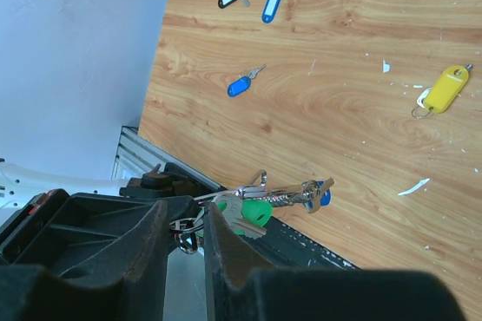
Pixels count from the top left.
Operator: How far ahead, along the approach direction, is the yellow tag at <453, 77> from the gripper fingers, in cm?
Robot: 19.4 cm in the pointing direction.
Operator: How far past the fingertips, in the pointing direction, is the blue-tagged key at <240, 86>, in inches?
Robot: Around 14.2 in to go.
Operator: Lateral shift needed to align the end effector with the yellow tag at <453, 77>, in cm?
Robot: Should be 25.2 cm to the right.
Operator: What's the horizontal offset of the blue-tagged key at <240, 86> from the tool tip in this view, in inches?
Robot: About 2.6 in to the right.
